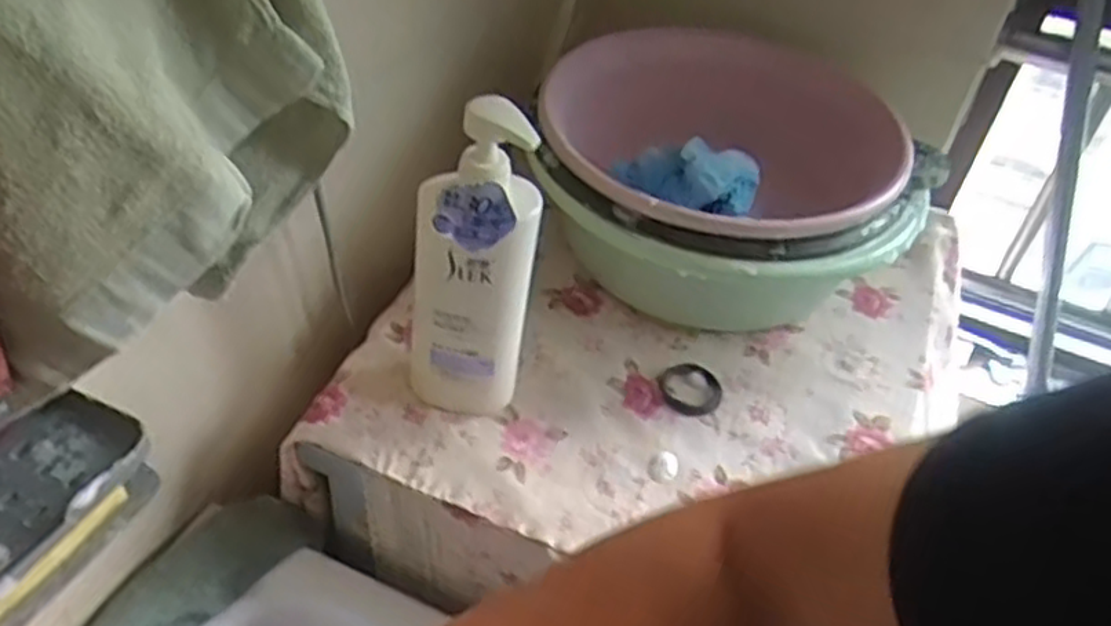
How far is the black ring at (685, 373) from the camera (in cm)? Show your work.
Edge pixels: (658, 388), (722, 388)
True span: about 5.6 cm
Span in pixels = 722 - 658 = 64 px
Focal length: about 870 px
Depth = focal length * true span / span in pixels = 870 * 5.6 / 64 = 76.1 cm
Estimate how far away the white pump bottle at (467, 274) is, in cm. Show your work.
Edge pixels: (488, 94), (469, 414)
True span: about 23.5 cm
Span in pixels = sqrt((488 - 469)^2 + (414 - 94)^2) = 321 px
Depth = focal length * true span / span in pixels = 870 * 23.5 / 321 = 63.7 cm
